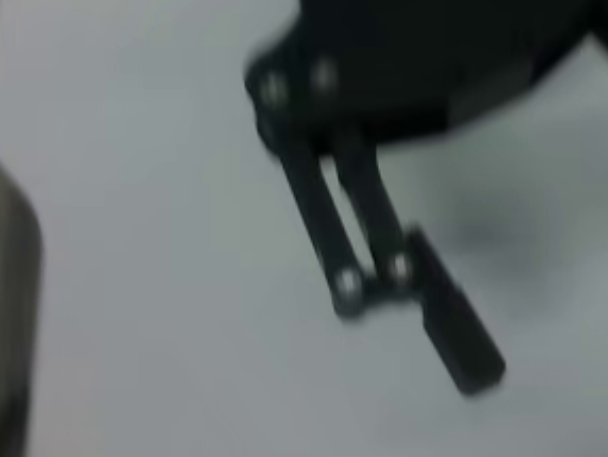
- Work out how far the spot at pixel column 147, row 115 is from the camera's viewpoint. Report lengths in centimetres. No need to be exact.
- Approx. 39 centimeters
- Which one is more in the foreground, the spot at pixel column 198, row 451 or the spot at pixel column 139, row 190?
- The spot at pixel column 198, row 451
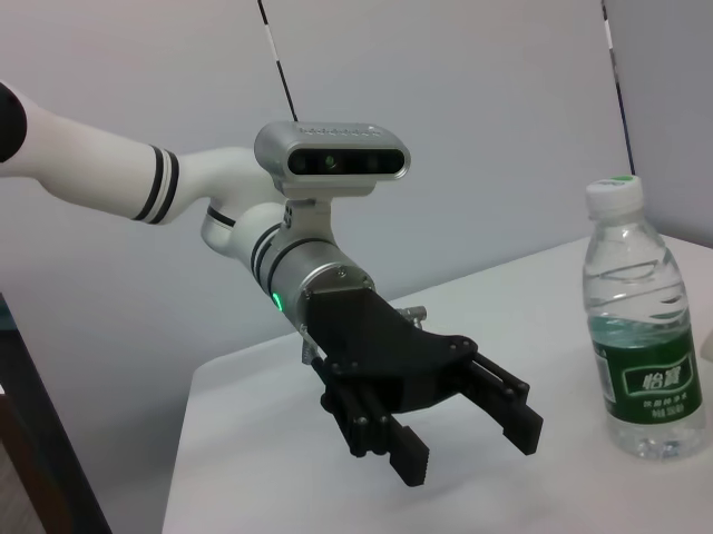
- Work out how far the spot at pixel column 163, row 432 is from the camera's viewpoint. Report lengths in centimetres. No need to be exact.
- Approx. 88 centimeters
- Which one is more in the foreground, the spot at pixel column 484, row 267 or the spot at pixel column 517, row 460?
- The spot at pixel column 517, row 460
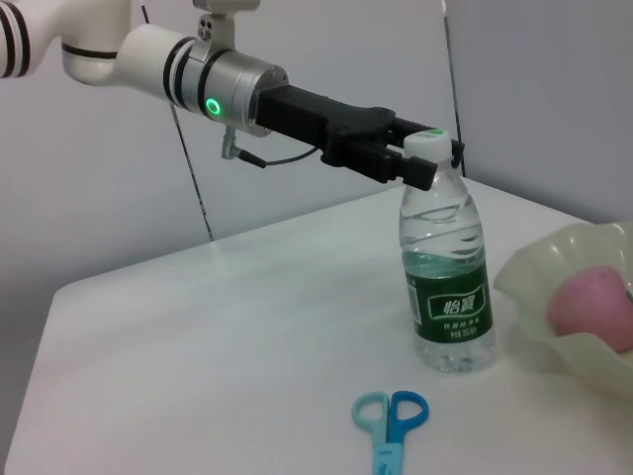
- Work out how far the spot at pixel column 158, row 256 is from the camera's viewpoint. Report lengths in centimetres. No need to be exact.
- Approx. 86 centimeters
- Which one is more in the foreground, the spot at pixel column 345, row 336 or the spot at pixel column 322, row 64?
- The spot at pixel column 345, row 336
